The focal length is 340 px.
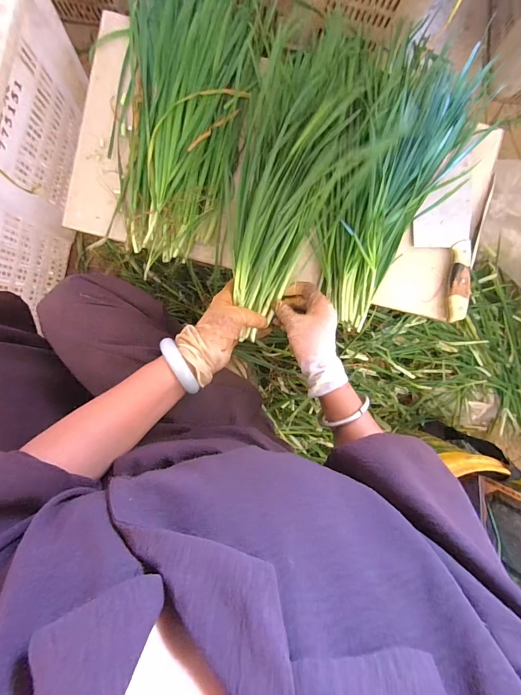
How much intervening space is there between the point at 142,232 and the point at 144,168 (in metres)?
0.089

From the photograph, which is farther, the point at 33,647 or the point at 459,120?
the point at 459,120

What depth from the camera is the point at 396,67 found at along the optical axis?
0.530 metres

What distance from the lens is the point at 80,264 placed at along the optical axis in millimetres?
768

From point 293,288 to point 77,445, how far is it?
30.3 centimetres

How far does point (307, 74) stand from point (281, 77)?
40mm

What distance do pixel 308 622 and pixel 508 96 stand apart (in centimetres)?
111.4

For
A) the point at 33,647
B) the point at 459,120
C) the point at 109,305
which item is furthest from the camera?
the point at 459,120

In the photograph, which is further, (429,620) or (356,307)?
(356,307)

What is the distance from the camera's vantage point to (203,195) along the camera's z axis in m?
0.505

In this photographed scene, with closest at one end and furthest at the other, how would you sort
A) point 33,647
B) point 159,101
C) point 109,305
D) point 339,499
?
point 33,647 → point 339,499 → point 109,305 → point 159,101

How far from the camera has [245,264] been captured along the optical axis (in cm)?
41.6

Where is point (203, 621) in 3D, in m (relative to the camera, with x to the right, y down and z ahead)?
(-0.027, 0.128, 0.161)

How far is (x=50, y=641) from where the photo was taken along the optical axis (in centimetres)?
14.1

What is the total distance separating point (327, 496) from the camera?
0.242m

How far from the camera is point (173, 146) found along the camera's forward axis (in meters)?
0.483

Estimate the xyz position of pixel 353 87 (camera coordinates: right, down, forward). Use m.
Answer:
(0.137, -0.385, 0.503)

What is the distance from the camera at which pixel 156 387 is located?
33.9cm

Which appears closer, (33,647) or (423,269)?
(33,647)

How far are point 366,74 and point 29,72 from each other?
49.0cm

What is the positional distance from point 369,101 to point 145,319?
0.463 m

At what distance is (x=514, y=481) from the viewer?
603 mm

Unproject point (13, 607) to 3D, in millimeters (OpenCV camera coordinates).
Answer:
(-114, 120, 158)
